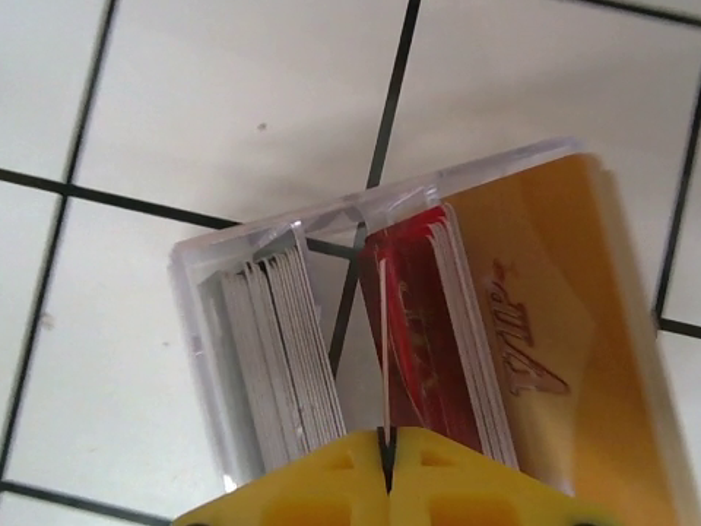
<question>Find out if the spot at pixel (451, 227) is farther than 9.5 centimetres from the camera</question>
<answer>Yes</answer>
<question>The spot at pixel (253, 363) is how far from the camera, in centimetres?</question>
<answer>I'd estimate 13.3 centimetres.</answer>
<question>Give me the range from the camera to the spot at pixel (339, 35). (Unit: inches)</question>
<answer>It's roughly 7.5 inches from the lens.</answer>
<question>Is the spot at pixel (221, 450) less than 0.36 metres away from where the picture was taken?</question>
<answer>Yes</answer>
